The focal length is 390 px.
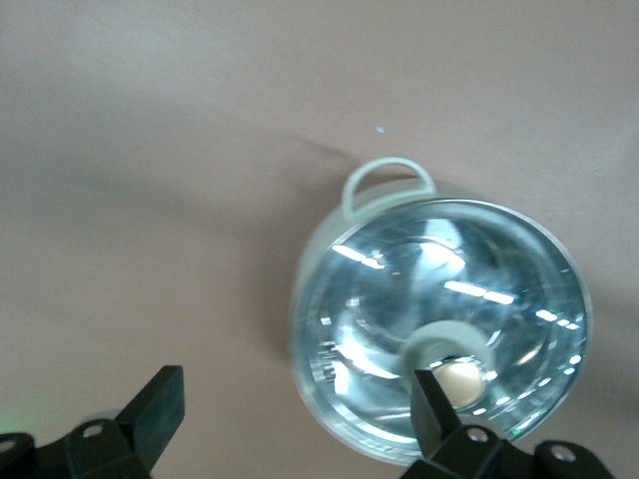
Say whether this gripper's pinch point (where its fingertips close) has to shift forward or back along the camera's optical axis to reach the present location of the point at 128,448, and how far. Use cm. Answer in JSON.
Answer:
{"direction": "back", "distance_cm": 7.2}

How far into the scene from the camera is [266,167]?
0.415m

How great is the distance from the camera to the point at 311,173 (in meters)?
0.415

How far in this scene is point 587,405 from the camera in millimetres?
474

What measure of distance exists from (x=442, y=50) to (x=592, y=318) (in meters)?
0.348

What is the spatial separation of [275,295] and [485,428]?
0.359 meters

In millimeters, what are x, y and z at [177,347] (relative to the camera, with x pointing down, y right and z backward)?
(127, -178, -471)

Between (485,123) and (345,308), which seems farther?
(485,123)

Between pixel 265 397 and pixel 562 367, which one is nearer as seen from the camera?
pixel 562 367

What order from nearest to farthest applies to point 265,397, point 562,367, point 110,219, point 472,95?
1. point 562,367
2. point 472,95
3. point 110,219
4. point 265,397

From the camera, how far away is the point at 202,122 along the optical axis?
0.406 m

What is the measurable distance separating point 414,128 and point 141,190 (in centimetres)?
30.3

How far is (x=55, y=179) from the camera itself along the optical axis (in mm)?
424

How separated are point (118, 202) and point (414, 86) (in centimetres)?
34.3

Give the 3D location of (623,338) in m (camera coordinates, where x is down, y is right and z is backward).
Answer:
(0.112, 0.354, -0.451)

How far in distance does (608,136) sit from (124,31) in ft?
1.665

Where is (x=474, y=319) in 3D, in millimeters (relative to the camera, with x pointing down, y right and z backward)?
(76, 153, -387)

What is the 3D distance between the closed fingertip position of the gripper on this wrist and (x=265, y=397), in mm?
352

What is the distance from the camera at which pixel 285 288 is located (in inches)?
17.63

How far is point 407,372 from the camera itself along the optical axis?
279 millimetres

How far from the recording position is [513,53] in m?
0.382

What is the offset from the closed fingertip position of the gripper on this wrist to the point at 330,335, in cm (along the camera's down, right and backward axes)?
(1.8, 1.8, -17.2)

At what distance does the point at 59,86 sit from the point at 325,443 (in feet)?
1.696

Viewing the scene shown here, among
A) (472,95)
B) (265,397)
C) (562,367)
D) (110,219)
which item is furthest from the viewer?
(265,397)

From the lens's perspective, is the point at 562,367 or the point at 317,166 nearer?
the point at 562,367

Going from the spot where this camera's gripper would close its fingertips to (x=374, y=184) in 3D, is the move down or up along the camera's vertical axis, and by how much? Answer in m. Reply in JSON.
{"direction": "up", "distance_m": 0.126}

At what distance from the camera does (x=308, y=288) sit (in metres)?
0.303
